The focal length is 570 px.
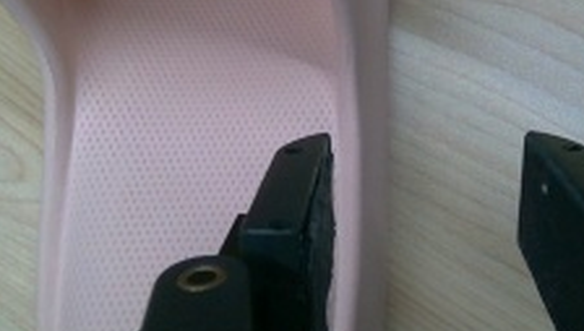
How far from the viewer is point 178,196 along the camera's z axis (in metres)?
0.148

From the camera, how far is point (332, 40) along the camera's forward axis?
0.155m

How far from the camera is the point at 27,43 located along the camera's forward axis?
19.9 centimetres

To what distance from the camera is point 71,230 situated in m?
0.153

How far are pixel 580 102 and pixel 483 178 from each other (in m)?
0.039

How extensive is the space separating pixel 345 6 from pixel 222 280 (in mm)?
85

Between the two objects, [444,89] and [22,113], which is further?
[22,113]

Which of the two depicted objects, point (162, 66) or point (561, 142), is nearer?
point (561, 142)

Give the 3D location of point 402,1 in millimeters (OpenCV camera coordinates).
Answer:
(36, -54, 179)

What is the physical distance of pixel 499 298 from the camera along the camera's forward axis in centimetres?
15.7

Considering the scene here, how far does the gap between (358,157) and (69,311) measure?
8.0cm

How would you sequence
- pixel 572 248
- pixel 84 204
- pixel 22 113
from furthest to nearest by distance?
1. pixel 22 113
2. pixel 84 204
3. pixel 572 248

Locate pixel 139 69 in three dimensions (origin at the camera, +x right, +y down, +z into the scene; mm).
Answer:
(-40, -26, 160)

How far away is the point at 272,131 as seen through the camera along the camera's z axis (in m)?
0.149

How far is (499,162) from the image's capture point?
164mm

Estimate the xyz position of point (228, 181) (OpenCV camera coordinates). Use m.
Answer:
(-0.015, 0.004, 0.147)

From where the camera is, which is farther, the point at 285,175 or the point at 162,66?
the point at 162,66

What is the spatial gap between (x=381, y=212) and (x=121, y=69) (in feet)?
0.264

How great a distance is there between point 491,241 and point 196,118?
9.0cm

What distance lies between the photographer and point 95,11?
166 millimetres

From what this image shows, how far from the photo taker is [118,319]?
14.5cm

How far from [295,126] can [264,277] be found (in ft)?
0.253

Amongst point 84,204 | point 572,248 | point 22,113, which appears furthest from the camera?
point 22,113
